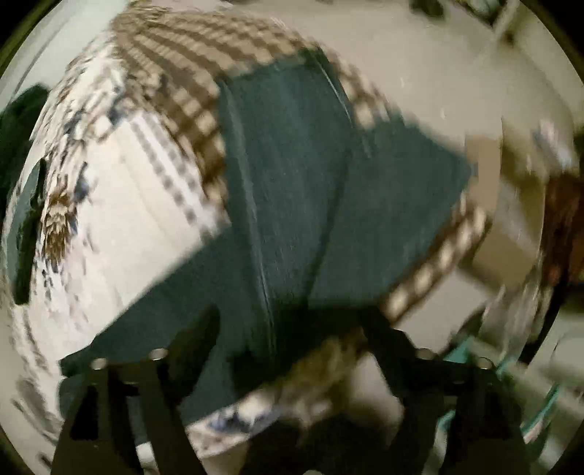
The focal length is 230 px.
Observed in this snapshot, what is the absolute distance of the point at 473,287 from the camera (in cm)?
51.4

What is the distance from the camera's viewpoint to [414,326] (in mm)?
529

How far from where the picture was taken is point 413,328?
1.737 ft

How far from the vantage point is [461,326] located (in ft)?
1.637

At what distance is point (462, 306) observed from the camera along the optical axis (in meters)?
0.511
